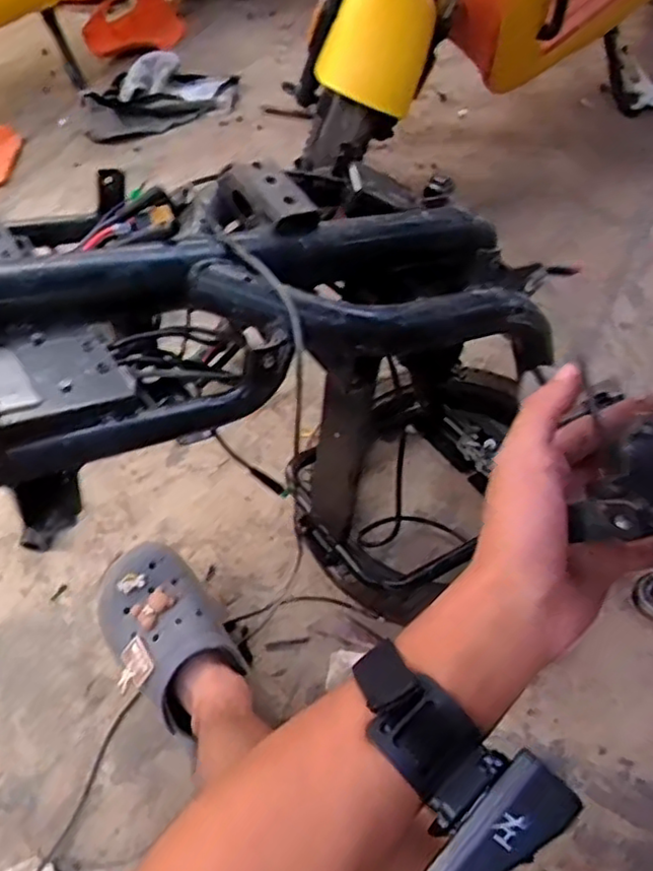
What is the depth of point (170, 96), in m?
1.52
